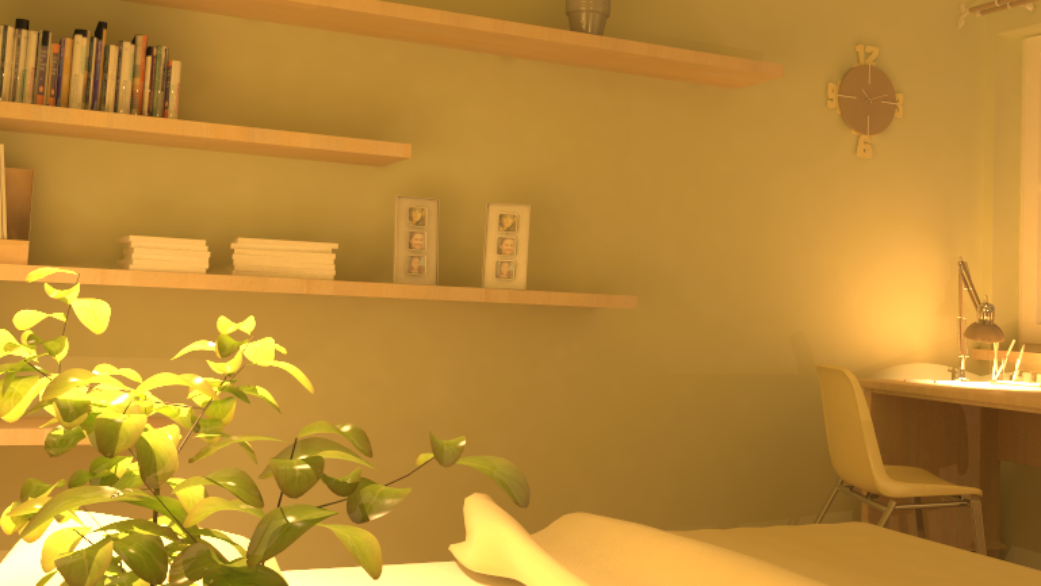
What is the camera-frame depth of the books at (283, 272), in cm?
339.5
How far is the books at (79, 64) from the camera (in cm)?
317.4
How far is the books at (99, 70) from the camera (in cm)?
320.1
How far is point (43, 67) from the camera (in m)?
3.122
